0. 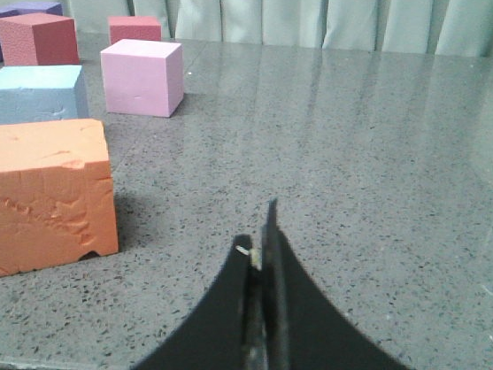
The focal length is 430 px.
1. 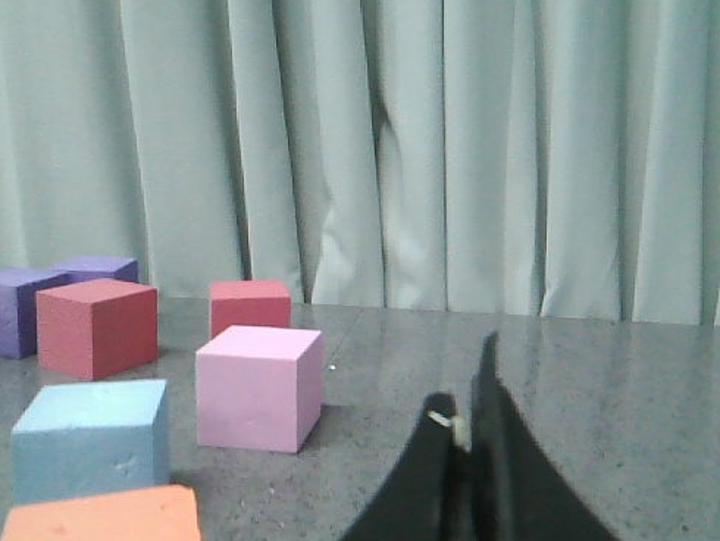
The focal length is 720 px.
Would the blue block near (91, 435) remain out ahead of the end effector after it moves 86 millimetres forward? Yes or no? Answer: yes
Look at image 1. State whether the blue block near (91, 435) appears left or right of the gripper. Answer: left
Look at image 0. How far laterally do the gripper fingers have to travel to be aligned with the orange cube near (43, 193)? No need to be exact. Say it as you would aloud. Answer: one hundred six millimetres to the left
